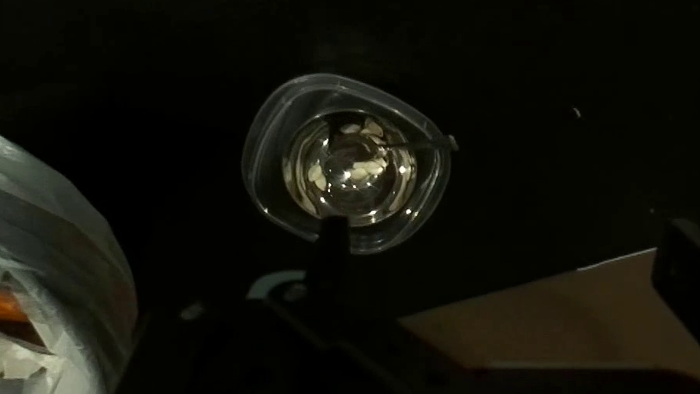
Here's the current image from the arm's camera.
Estimate the distance that separates the shiny bowl @ [365, 200] and the spot at [529, 311]. A rough figure will do. Tell me briefly.
Answer:
Looks like 9 inches.
the spot at [7, 355] further from lens than the spot at [603, 186]
Reply YES or NO.
Answer:
NO
please estimate depth for the spot at [267, 187]
A rough figure will do. Answer in a sentence.
Answer:
It's 20 inches away.
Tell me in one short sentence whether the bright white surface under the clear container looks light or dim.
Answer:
The surface under the clear container is not bright white; it looks black.
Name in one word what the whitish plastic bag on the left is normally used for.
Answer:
Carrying
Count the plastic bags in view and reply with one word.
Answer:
One
